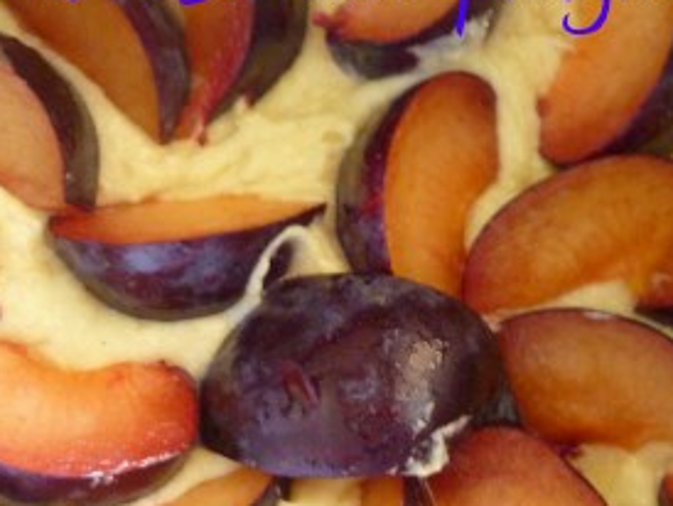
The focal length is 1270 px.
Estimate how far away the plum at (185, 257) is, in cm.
25.5
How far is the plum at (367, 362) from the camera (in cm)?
24.1
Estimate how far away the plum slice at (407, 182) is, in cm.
25.9
